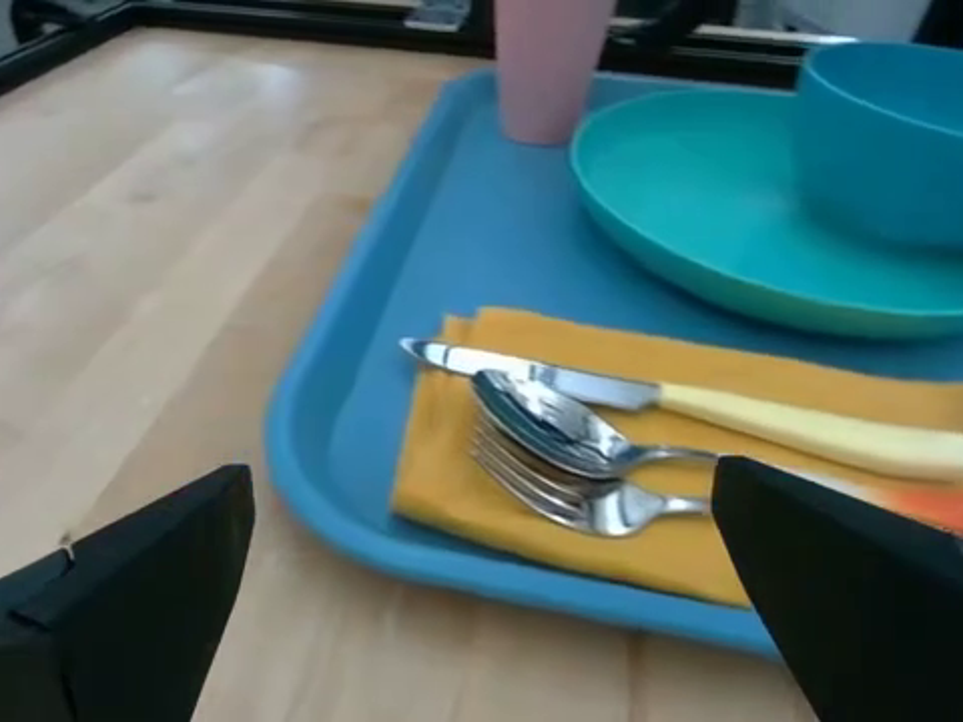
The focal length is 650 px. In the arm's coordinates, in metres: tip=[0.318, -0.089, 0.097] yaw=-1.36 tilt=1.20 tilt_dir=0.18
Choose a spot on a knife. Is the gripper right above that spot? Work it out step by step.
Knife: at (590, 388)
Spot straight below the gripper: below the image
Error right in the image: about 0.068 m
Error up in the image: about 0.125 m
Image right, in the arm's axes = (cos(yaw), sin(yaw)) = (cos(-1.36), sin(-1.36)) = (0.209, -0.978)
Image up, in the arm's axes = (-sin(yaw), cos(yaw)) = (0.978, 0.209)
Move = error right * image right + error up * image up = 0.068 * (0.209, -0.978) + 0.125 * (0.978, 0.209) = (0.136, -0.040) m
Goal = tip + move = (0.318, -0.089) + (0.136, -0.040) = (0.454, -0.129) m
Length of the move = sqrt(0.136^2 + (-0.040)^2) = 0.142 m
Lined up (within 0.02 m)? 0.142 >= 0.02, so no
